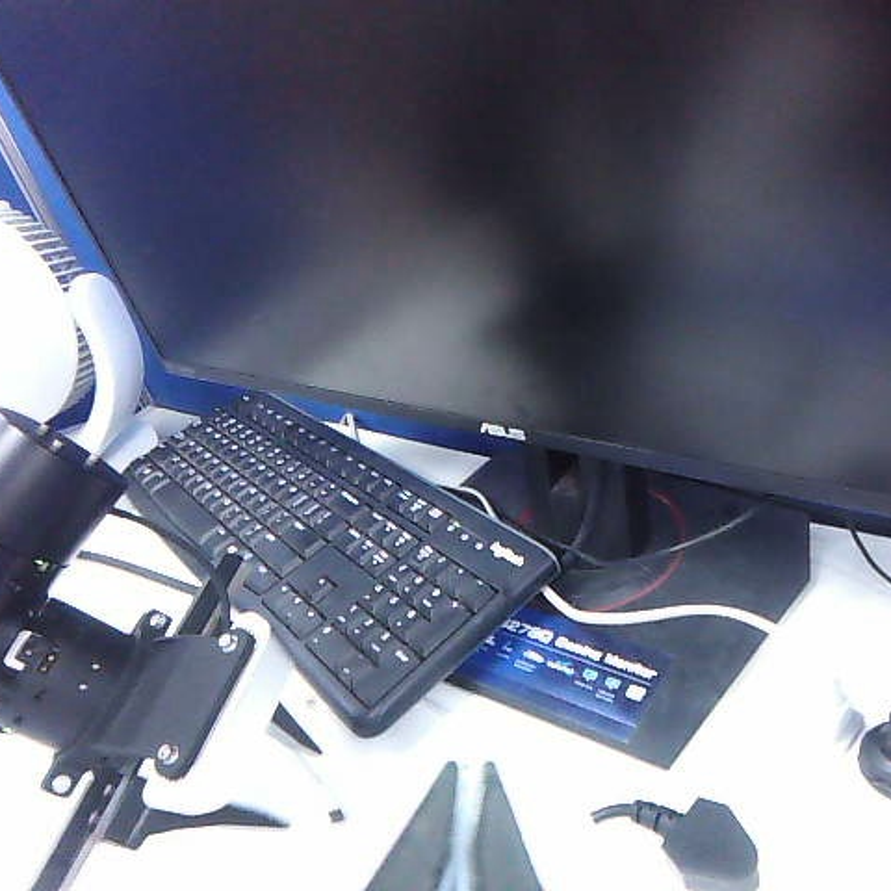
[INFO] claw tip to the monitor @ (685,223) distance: 25 cm
